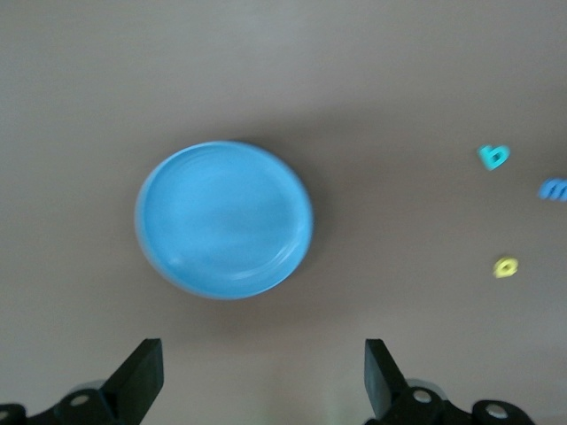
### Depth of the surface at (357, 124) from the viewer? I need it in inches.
15.1

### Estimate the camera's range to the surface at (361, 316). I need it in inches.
19.2

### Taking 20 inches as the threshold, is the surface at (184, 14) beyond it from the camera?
no

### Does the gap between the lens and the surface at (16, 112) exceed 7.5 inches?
yes

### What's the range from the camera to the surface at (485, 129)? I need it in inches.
15.5

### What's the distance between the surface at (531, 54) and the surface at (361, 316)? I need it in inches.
14.7

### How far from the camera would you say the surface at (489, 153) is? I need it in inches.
15.7

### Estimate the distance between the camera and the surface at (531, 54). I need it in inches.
14.4

